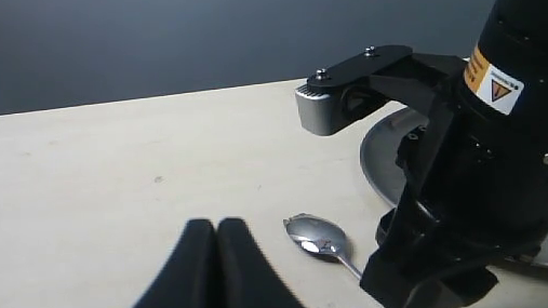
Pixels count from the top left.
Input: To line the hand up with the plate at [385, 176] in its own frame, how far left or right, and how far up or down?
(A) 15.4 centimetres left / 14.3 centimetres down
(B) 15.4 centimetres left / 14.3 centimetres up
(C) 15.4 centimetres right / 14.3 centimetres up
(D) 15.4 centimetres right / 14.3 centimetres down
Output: D
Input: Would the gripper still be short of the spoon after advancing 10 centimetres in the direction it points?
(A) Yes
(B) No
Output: A
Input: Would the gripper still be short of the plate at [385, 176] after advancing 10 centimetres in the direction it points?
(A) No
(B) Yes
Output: B
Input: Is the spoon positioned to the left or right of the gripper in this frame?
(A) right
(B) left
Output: A
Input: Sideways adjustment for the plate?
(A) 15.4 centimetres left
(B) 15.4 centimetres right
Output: B
